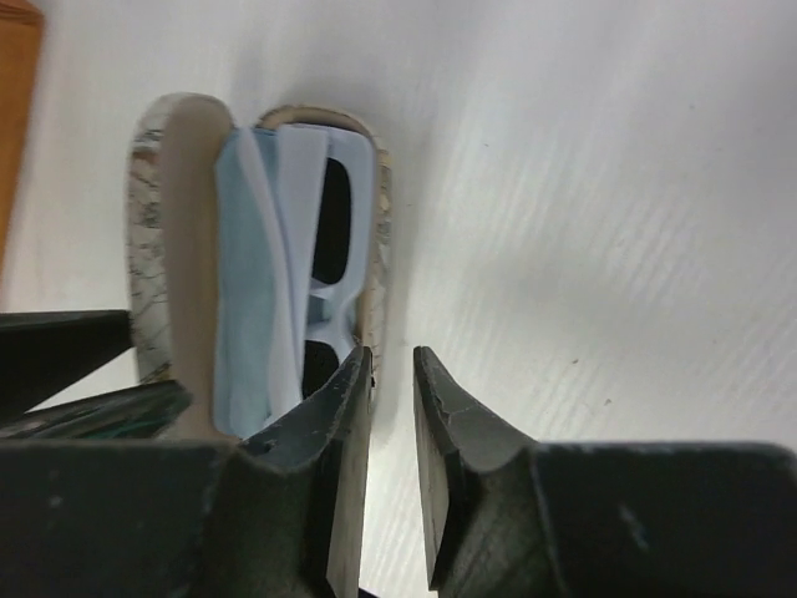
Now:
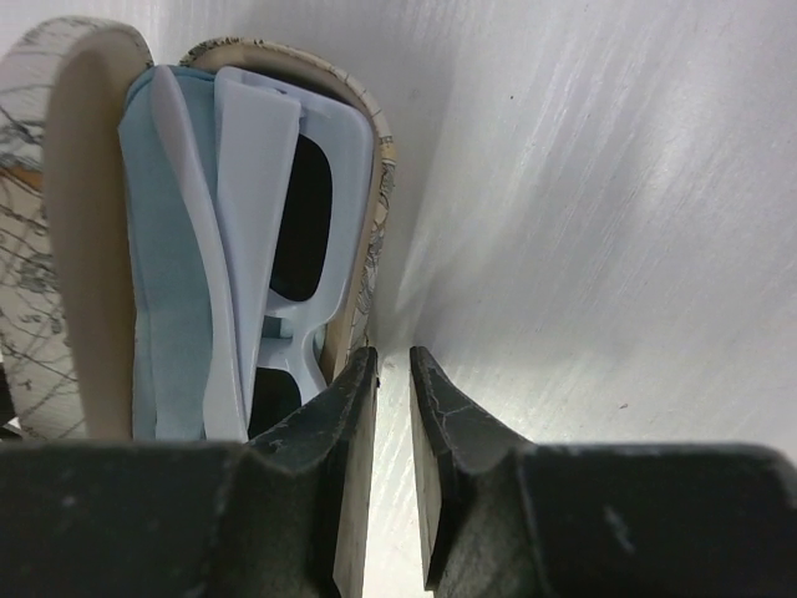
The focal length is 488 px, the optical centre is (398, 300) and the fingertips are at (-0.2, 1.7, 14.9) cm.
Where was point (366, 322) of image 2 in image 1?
[384, 293]
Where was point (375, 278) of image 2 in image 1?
[387, 254]
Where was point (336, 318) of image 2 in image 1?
[362, 292]
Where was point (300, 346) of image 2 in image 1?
[337, 320]
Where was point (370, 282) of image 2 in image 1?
[383, 257]
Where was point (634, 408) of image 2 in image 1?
[583, 364]
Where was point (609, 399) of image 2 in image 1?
[564, 357]
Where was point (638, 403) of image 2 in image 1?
[583, 359]
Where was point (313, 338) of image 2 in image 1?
[346, 313]
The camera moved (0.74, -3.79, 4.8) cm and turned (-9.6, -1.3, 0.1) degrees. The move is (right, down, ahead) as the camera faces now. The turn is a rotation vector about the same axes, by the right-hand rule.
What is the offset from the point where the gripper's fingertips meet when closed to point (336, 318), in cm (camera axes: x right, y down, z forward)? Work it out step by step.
Match in image 1: (362, 292)
Lens distortion: small
Without the rotation = (362, 292) rotated by (9.6, 1.3, -0.1) degrees = (373, 209)
Parallax in y = 209 - 318 = -109 px
Pixels from centre = 209 - 300 = -91 px
Depth = (focal length * move down - pixels from centre * move ahead) / parallax = (488 * (-3.79) - (-91) * 4.8) / (-109) = (-1849.52 - (-436.8)) / (-109) = -1412.72 / (-109) = 13.0 cm
Right of the camera = (x - centre x) * depth / focal length = (336 - 398) * 13.0 / 488 = -1.7 cm
Down from the camera = (y - centre y) * depth / focal length = (318 - 300) * 13.0 / 488 = 0.5 cm
From the fingertips = (right, down, depth) - fingertips = (-1.7, 0.5, 13.0) - (-0.2, 1.7, 14.9) = (-1.5, -1.2, -1.9) cm
Would closing now pinch that exact spot? no
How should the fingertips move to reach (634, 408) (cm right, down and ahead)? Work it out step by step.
Match in image 1: (583, 364)
Lens distortion: small
Without the rotation = (583, 364) rotated by (9.6, 1.3, -0.1) degrees = (594, 282)
Parallax in y = 282 - 408 = -126 px
Pixels from centre = 282 - 300 = -18 px
Depth = (focal length * move down - pixels from centre * move ahead) / parallax = (488 * (-3.79) - (-18) * 4.8) / (-126) = (-1849.52 - (-86.4)) / (-126) = -1763.12 / (-126) = 14.0 cm
Right of the camera = (x - centre x) * depth / focal length = (634 - 398) * 14.0 / 488 = 6.8 cm
Down from the camera = (y - centre y) * depth / focal length = (408 - 300) * 14.0 / 488 = 3.1 cm
From the fingertips = (right, down, depth) - fingertips = (6.8, 3.1, 14.0) - (-0.2, 1.7, 14.9) = (7.0, 1.4, -0.9) cm
Would closing now pinch that exact spot? no
